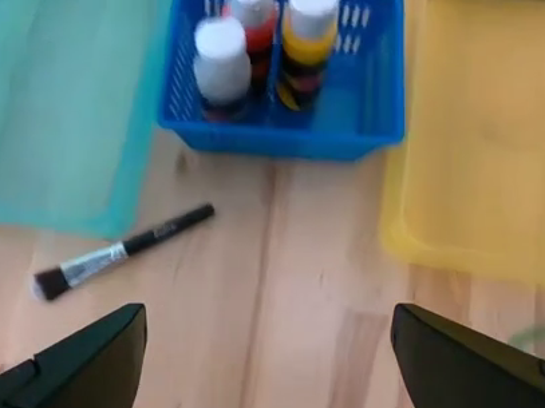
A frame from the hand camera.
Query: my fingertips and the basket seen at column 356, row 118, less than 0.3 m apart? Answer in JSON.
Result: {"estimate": true}
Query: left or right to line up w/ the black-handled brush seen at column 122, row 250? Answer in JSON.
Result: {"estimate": "left"}
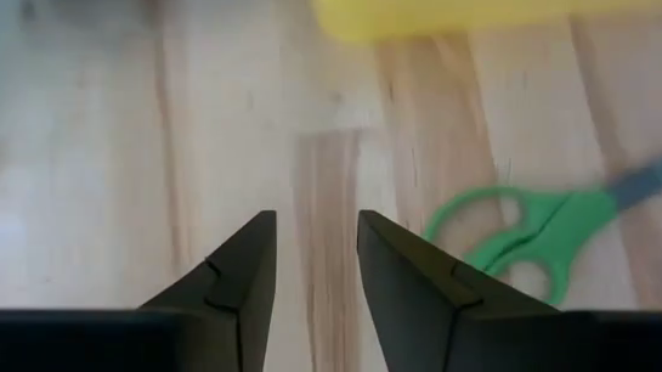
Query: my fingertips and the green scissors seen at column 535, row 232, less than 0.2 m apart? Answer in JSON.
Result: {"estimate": true}
